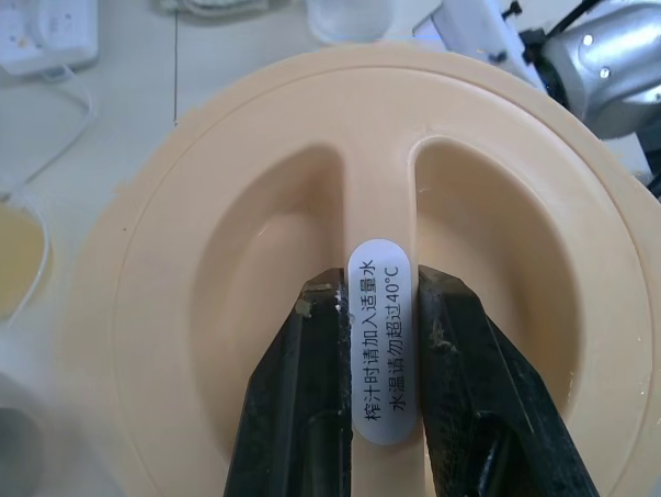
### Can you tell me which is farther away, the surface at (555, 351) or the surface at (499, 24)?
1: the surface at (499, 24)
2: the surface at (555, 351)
1

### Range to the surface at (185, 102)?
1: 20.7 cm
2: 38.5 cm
2

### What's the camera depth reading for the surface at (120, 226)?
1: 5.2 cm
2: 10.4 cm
2

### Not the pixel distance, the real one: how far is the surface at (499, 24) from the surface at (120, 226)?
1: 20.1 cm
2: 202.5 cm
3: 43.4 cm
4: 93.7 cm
1

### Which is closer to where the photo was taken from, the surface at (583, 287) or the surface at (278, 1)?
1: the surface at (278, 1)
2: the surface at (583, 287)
2

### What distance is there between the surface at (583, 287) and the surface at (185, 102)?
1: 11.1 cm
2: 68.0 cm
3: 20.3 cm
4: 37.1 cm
4

